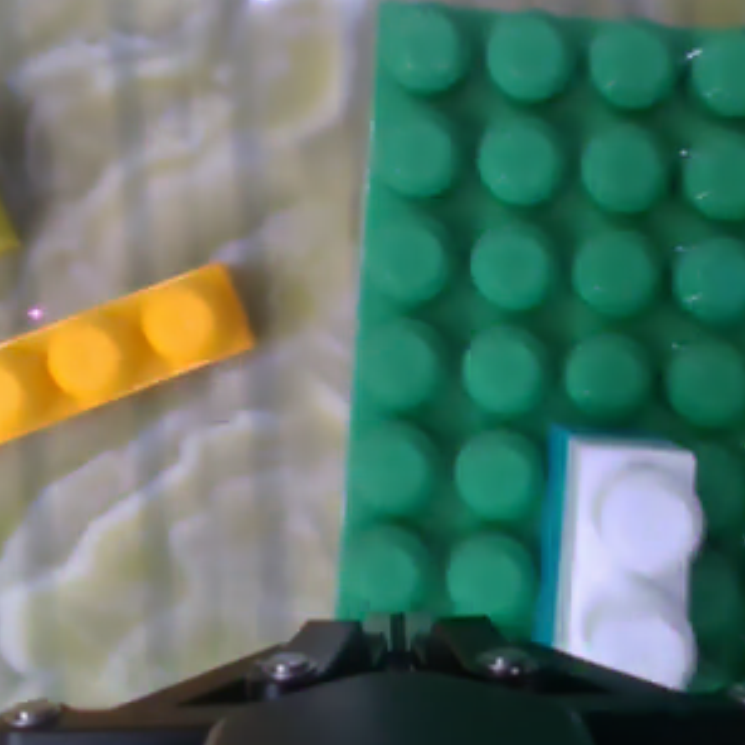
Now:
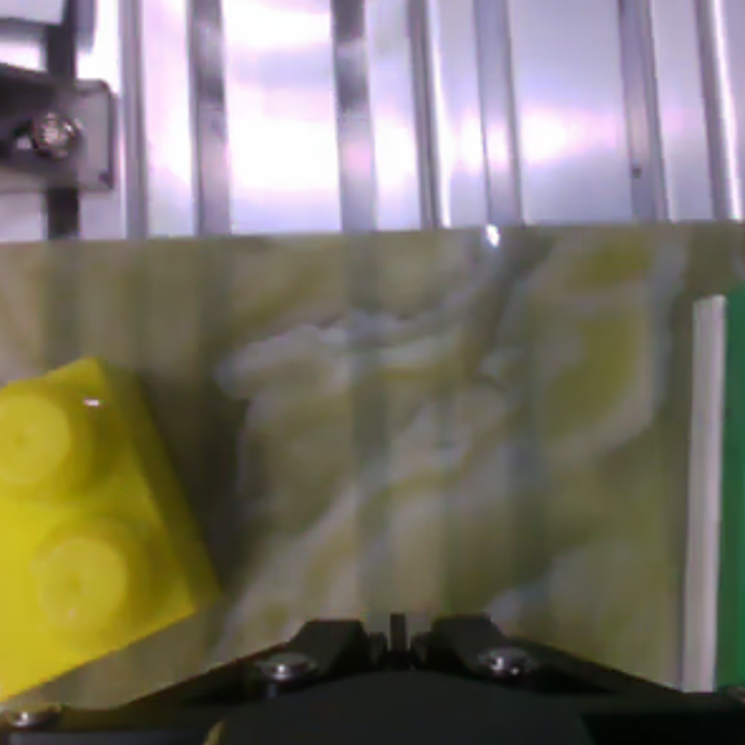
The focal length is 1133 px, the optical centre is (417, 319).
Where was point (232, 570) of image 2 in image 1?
[26, 225]
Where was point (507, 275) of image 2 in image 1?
[231, 4]
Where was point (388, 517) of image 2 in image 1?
[144, 188]
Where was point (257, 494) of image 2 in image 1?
[44, 171]
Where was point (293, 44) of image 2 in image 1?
out of view
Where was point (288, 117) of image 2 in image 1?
out of view
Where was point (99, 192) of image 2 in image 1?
out of view
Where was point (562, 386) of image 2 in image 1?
[273, 90]
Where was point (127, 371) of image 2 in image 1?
out of view
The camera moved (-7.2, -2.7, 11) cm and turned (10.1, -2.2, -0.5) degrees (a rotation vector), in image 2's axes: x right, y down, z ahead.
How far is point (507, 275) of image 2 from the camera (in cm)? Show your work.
Same point in image 1: (231, 4)
Lens distortion: small
With the camera's turn undone = (231, 4) rotated by (-10.1, 2.2, 0.5) degrees = (283, 211)
Shift in x = 283 - 507 = -224 px
Pixels from centre = 283 - 417 = -134 px
Depth = (focal length * move right - pixels from centre * move ahead) / shift = (1133 * (-7.2) - (-134) * 11) / (-224) = (-8157.6 - (-1474)) / (-224) = -6683.6 / (-224) = 29.8 cm
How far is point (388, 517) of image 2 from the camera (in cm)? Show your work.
Same point in image 1: (144, 188)
Lens distortion: small
With the camera's turn undone = (144, 188) rotated by (-10.1, 2.2, 0.5) degrees = (191, 387)
Shift in x = 191 - 388 = -197 px
Pixels from centre = 191 - 417 = -226 px
Depth = (focal length * move right - pixels from centre * move ahead) / shift = (1133 * (-7.2) - (-226) * 11) / (-197) = (-8157.6 - (-2486)) / (-197) = -5671.6 / (-197) = 28.8 cm
